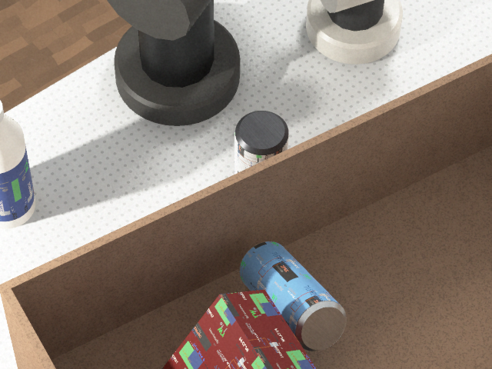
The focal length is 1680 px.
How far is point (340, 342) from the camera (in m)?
1.68
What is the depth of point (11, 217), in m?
1.73
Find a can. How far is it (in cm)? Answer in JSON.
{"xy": [294, 295], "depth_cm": 156.3}
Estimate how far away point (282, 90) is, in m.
1.85
